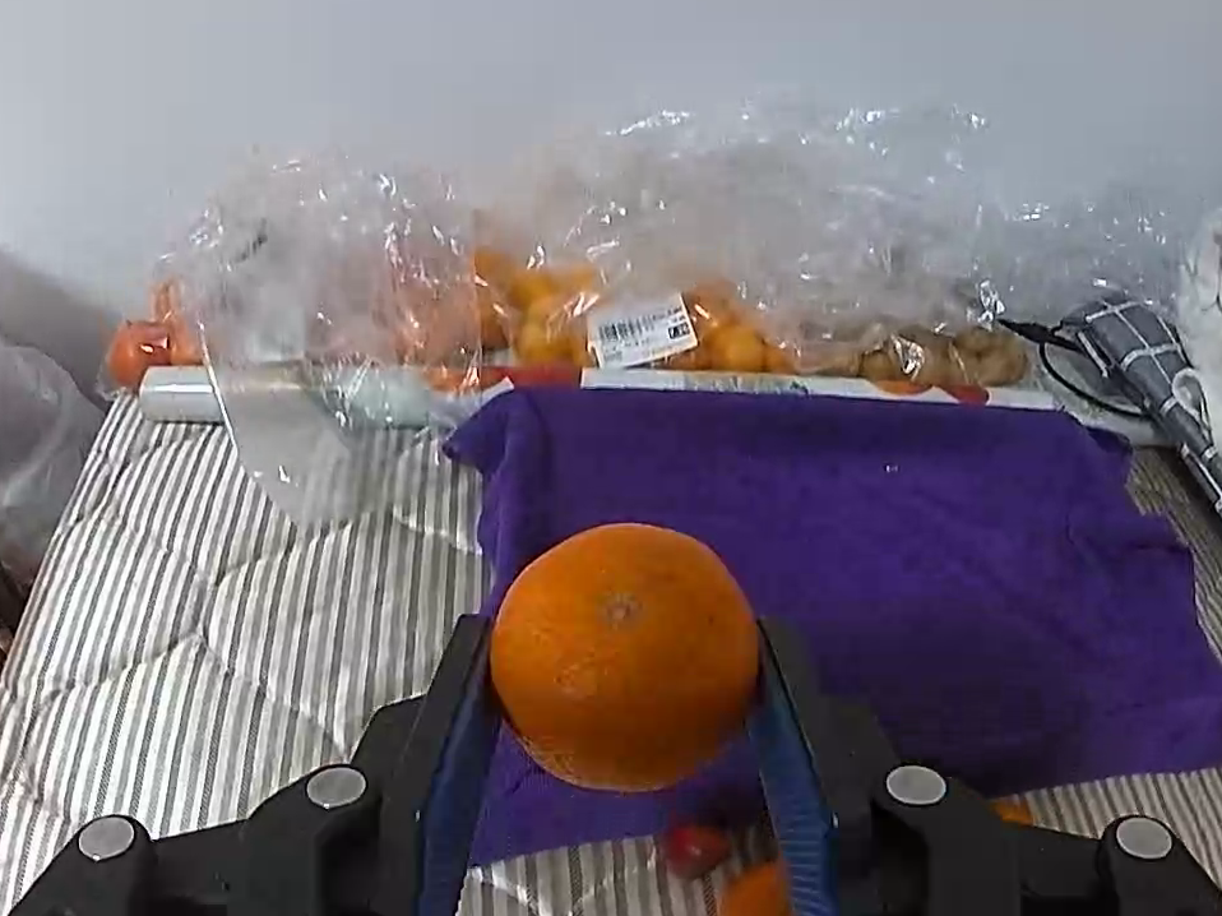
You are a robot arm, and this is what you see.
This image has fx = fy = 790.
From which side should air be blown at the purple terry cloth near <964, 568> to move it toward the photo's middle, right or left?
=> right
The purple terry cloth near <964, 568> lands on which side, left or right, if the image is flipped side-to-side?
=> left
